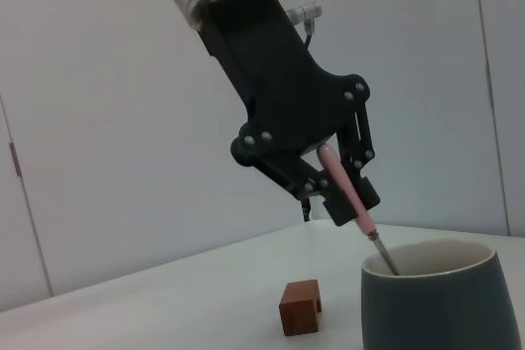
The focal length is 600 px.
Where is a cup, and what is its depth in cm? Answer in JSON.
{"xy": [442, 342], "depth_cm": 34.4}
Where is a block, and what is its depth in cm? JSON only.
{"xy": [300, 306], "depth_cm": 54.2}
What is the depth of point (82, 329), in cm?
67.2
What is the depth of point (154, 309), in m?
0.702
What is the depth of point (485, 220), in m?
0.763
